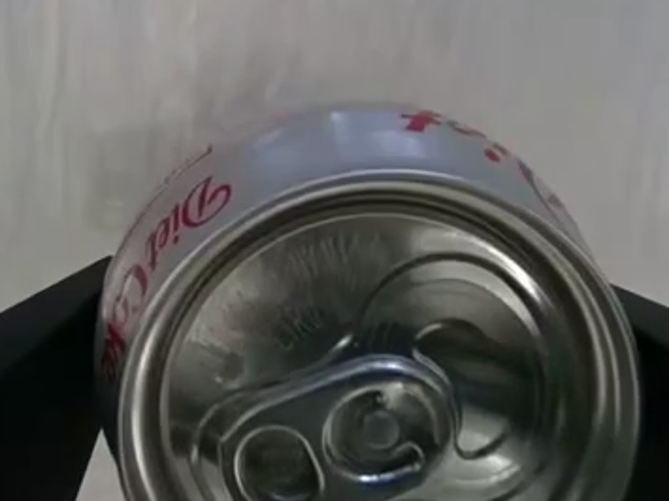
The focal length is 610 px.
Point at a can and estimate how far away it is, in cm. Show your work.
Position in the image: (364, 349)
Edges: (100, 312), (618, 308)
Size in the image = √((618 - 100)² + (312 - 308)²) = 518 px
Physical size ≈ 6.5 cm
Depth = focal length · physical size / size in the image = 610 · 6.5 / 518 = 7.7 cm
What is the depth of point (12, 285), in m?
0.182
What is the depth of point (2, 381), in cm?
6.7
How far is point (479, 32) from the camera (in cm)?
17.5
